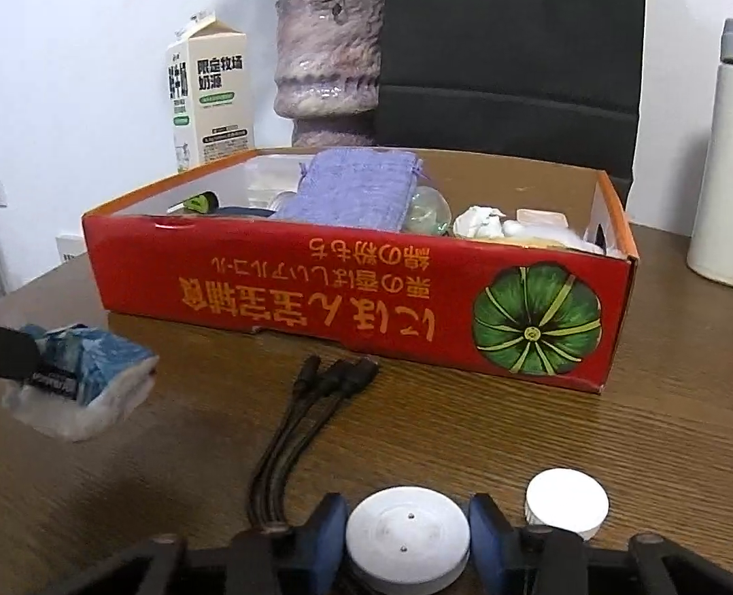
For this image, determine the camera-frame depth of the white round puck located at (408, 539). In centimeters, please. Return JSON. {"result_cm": 14.1}
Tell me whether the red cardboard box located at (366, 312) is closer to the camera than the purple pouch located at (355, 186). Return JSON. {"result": true}
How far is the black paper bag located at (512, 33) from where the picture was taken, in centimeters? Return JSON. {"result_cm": 40.8}
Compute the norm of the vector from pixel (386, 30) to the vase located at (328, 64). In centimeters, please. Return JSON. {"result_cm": 7.1}
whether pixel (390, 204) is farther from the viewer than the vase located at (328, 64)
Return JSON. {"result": false}
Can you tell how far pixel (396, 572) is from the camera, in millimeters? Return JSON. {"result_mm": 131}
